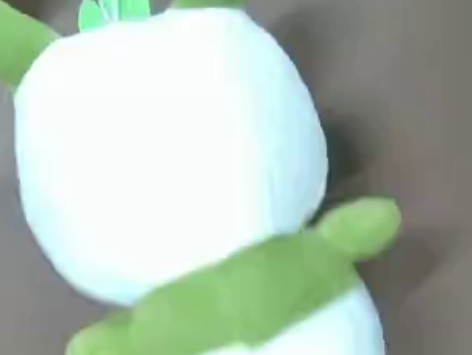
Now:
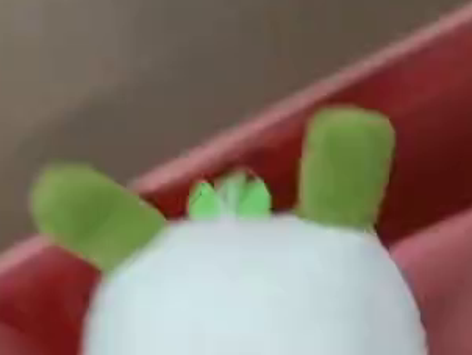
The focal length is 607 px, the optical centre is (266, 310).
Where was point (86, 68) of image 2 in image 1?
out of view
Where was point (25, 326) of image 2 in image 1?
out of view
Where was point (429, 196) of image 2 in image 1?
out of view
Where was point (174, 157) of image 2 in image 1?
out of view
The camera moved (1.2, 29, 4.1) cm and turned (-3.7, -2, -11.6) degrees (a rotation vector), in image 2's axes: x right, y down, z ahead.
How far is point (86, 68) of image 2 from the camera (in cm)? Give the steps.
Match in image 1: out of view, so can't triangulate
Depth ≈ 32.1 cm
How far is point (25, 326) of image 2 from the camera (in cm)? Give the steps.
Match in image 1: out of view, so can't triangulate
Depth ≈ 28.0 cm
